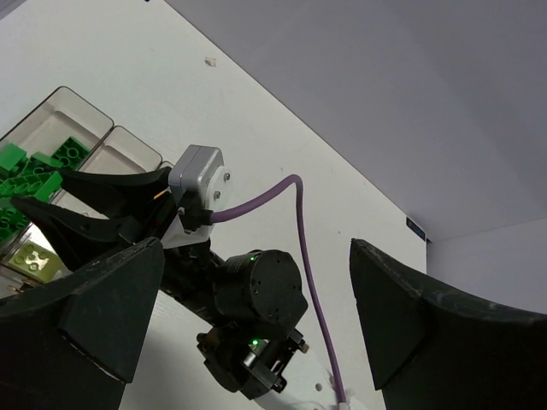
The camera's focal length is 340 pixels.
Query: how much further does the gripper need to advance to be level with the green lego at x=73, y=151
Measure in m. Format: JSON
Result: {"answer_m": 0.261}
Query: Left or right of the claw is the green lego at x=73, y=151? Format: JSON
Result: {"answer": "left"}
